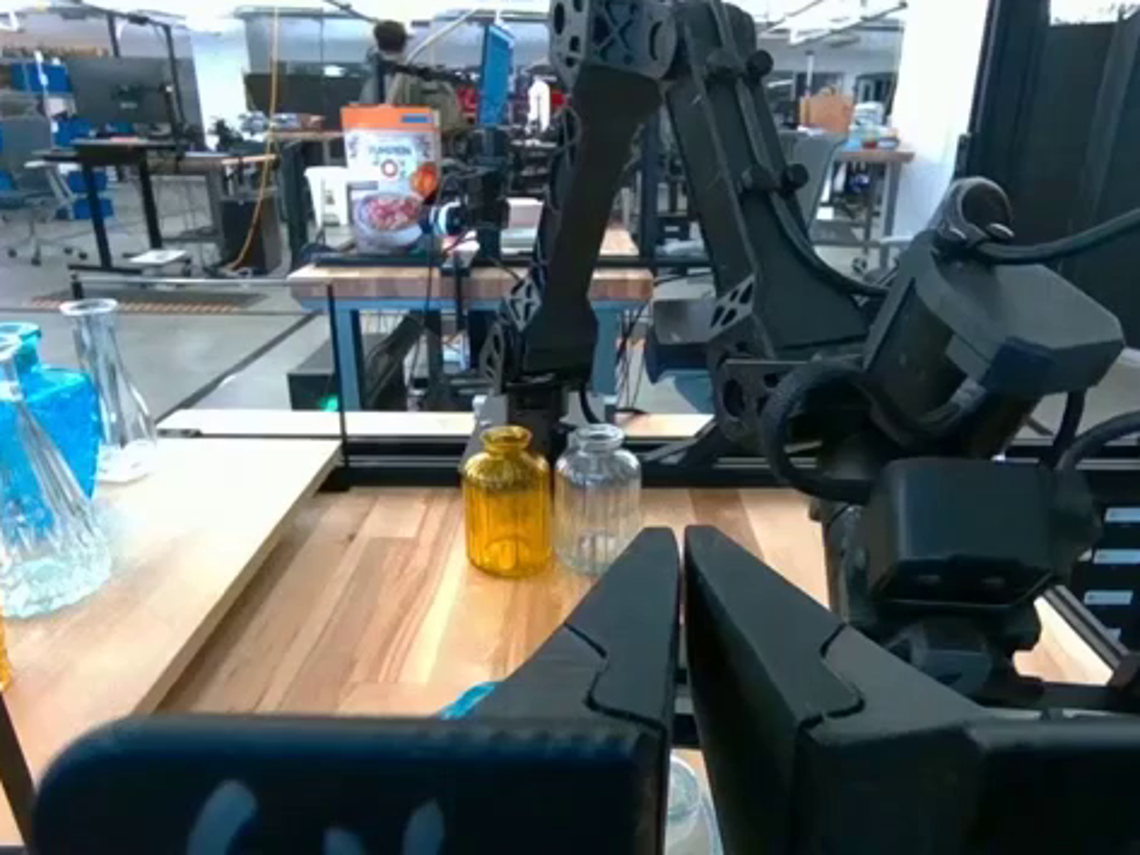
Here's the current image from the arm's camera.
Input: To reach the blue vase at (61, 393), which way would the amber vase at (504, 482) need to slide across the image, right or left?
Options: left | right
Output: left
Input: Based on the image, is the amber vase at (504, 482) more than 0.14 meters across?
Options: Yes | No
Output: No
